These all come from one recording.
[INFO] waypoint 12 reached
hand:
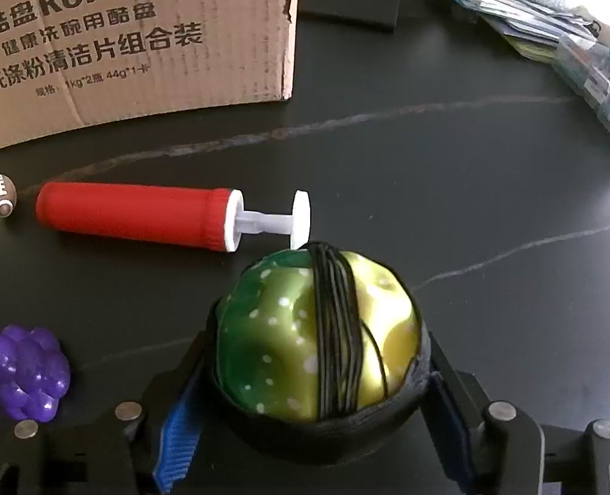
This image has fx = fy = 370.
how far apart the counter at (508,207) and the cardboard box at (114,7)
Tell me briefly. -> About 225 millimeters apart.
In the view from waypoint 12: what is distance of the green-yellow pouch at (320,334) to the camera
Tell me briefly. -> Roughly 77 millimeters from the viewpoint.
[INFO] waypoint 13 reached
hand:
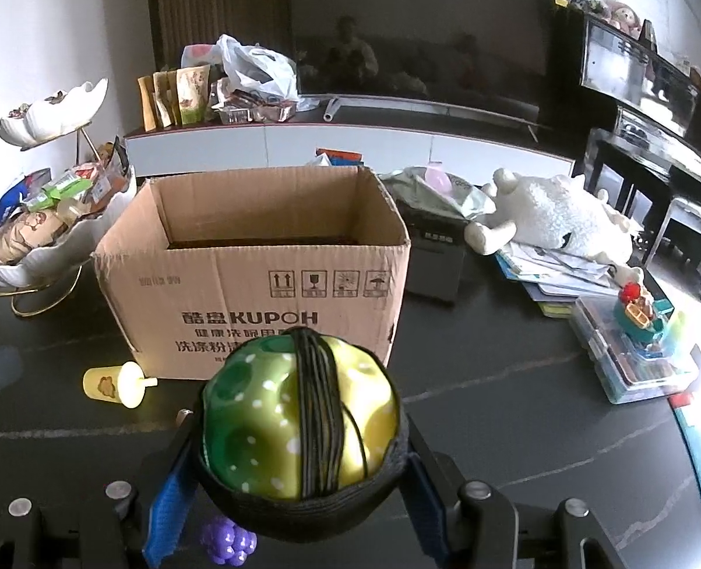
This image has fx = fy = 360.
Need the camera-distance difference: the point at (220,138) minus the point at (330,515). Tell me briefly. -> It's 1234 millimeters deeper.
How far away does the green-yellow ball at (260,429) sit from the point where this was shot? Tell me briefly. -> Around 73 millimeters.
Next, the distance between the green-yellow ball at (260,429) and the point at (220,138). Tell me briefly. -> Close to 1466 millimeters.
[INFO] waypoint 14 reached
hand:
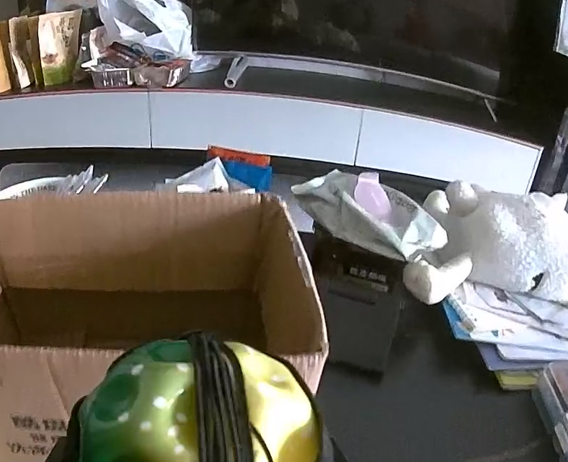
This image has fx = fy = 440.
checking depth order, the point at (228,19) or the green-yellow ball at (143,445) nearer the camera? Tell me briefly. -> The green-yellow ball at (143,445) is closer.
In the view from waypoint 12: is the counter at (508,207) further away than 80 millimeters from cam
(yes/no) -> Yes.
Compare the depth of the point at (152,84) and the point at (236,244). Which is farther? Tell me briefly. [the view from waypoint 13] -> The point at (152,84), it's more distant.
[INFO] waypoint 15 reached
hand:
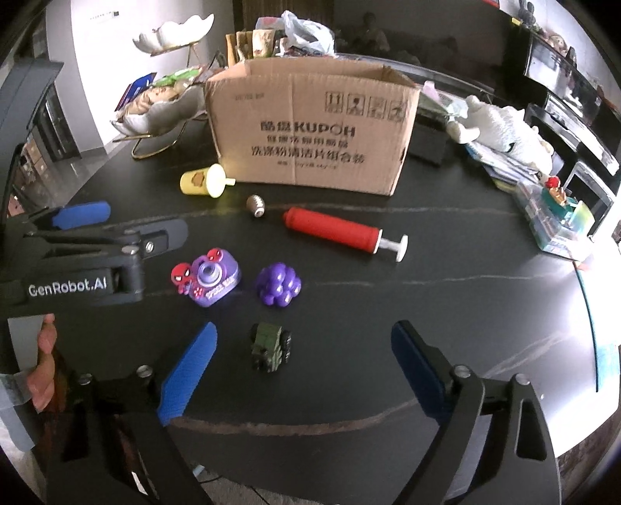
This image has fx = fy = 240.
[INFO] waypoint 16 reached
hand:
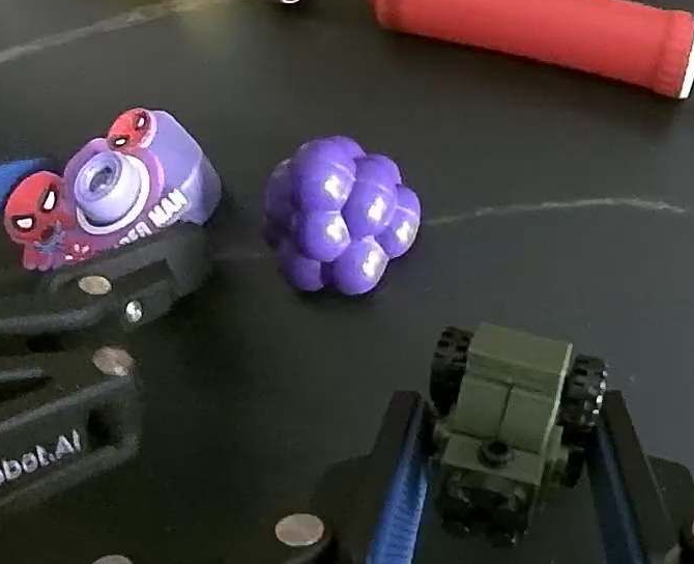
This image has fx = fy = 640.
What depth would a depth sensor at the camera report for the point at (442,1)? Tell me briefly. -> It's 174 millimeters away.
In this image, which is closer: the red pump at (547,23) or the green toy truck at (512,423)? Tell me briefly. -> The green toy truck, by the look of it.
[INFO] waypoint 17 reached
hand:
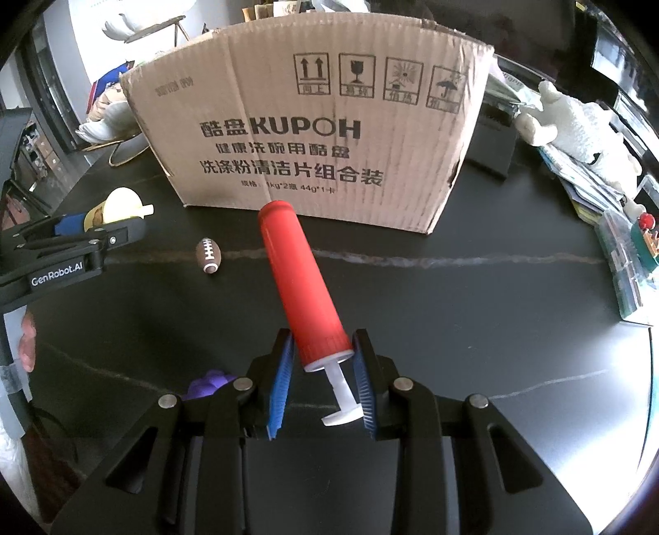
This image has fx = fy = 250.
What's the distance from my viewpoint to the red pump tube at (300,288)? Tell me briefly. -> Depth: 120 millimeters.
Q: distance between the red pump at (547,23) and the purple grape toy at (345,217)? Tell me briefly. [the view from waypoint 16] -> Looks like 81 millimeters.
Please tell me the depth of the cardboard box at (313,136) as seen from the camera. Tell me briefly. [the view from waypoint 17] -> Estimated at 133 millimeters.
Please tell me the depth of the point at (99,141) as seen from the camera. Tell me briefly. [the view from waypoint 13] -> Roughly 2309 millimeters.
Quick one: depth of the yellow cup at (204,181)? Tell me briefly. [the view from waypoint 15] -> Maybe 272 millimeters.
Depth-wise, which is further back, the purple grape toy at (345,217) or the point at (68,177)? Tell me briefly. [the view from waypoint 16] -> Probably the point at (68,177).
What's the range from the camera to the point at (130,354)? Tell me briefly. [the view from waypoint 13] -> 328 millimeters.
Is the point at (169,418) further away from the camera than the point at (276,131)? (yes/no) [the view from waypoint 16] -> No.
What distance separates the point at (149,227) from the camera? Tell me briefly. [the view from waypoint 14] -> Maybe 301 millimeters.
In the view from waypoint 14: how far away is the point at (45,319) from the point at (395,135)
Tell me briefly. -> It comes to 1223 millimeters.
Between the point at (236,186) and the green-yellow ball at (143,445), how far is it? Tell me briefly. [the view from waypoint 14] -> I'd say 371 millimeters.
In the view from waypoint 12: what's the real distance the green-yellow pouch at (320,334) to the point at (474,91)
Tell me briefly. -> My estimate is 239 millimeters.
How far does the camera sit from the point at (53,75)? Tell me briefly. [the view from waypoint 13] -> 1578 millimeters or so.
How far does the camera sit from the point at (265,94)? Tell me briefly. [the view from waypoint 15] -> I'd say 205 millimeters.
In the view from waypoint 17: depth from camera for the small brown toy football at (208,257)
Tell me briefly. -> It's roughly 174 millimeters from the lens.
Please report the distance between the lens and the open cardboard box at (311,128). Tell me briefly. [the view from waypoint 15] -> 234 millimeters, roughly.
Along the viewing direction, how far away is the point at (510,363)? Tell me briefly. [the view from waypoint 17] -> 134 millimeters from the camera.
